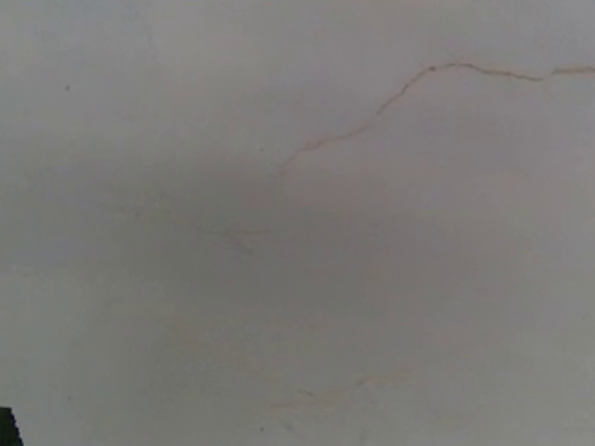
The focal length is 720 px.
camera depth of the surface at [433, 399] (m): 0.196
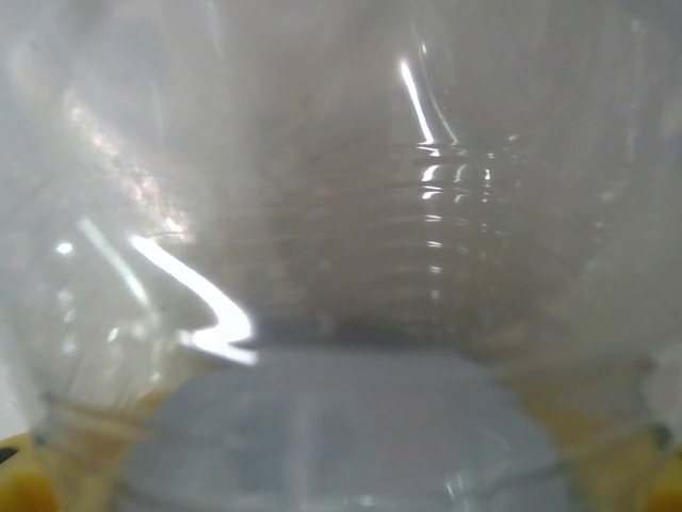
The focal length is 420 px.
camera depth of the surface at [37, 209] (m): 0.203
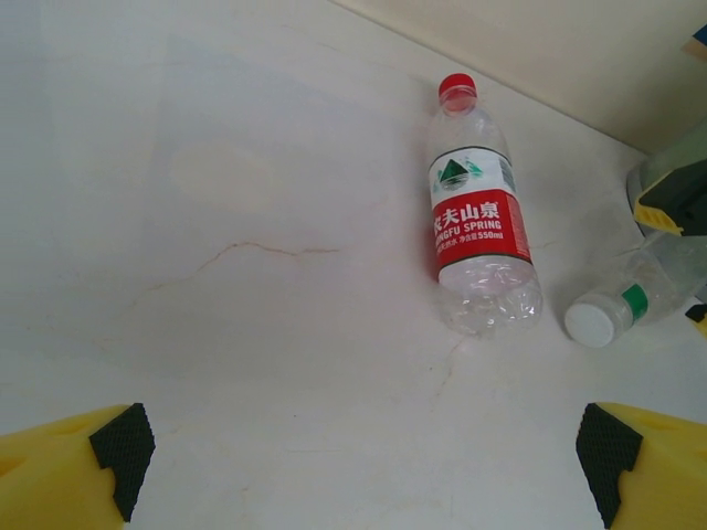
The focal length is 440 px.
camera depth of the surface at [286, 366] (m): 0.234
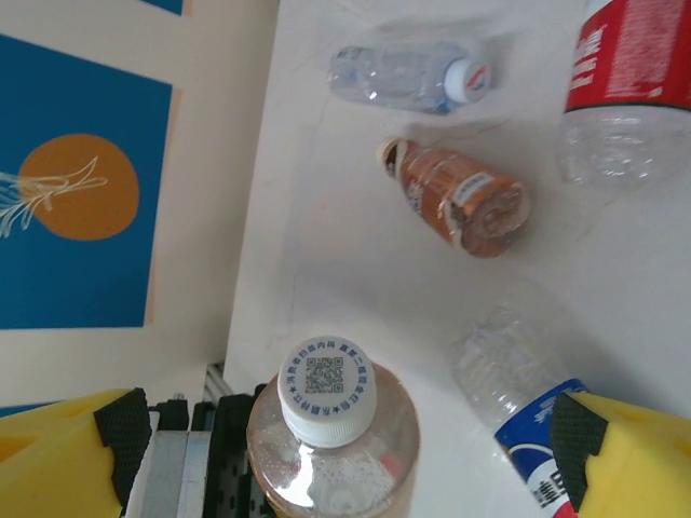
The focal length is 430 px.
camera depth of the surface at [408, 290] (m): 0.393
